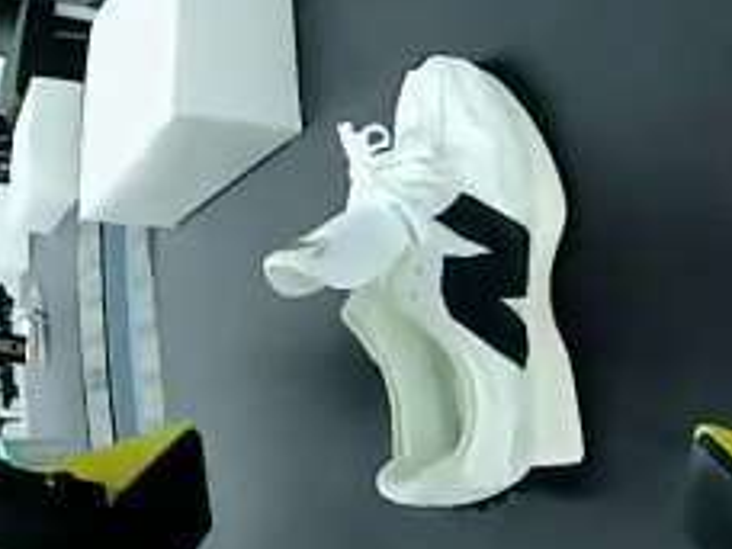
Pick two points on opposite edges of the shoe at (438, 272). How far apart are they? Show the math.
Actual size ≈ 23.8 cm
Edge pixels: (362, 128), (540, 463)
Size in pixels = √((540 - 362)² + (463 - 128)²) = 379 px
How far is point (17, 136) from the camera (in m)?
1.565
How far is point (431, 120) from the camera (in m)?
0.431
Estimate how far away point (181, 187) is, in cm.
76.1
